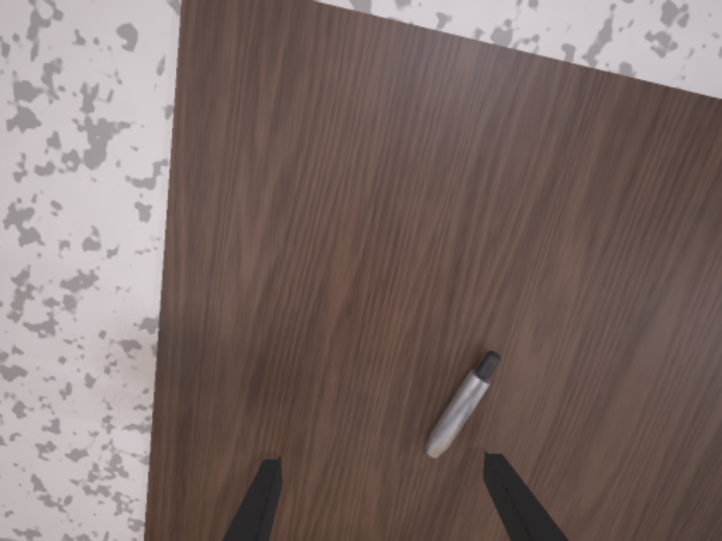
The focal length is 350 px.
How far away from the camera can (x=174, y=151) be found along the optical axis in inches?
4.78

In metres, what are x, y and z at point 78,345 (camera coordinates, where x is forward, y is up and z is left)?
(0.141, -0.030, 0.113)

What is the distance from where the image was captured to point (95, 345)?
141 millimetres

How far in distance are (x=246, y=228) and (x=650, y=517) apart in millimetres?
221

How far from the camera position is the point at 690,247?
13.2 centimetres

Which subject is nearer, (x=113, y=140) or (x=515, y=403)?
(x=113, y=140)

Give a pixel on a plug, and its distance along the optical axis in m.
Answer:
(461, 406), 0.138 m

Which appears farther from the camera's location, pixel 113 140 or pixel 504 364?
pixel 504 364

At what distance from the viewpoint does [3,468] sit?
15.5cm

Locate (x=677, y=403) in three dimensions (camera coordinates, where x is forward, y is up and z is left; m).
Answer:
(0.148, -0.056, -0.133)

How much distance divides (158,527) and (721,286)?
25.8 cm

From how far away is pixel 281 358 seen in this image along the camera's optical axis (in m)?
0.141

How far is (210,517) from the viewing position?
161 mm

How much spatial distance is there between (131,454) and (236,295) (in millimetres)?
91

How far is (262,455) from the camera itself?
0.153 meters

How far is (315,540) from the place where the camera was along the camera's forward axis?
0.165 m

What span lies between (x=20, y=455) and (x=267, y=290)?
136 millimetres
